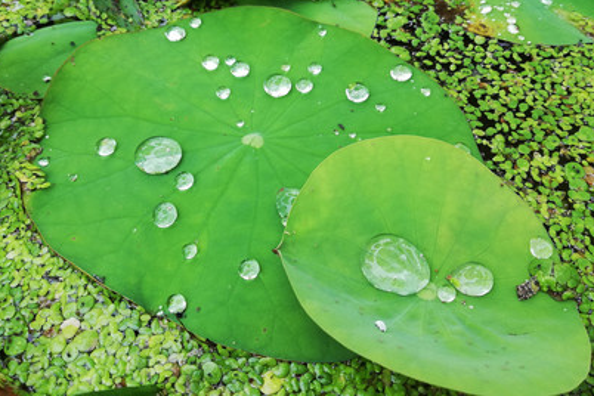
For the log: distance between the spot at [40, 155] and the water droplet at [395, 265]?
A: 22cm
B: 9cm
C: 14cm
C: 14cm
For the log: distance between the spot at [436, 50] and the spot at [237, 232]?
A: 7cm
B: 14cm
B: 14cm
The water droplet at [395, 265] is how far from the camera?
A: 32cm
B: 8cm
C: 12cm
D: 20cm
D: 20cm
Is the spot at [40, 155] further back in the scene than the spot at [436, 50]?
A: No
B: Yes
A: No
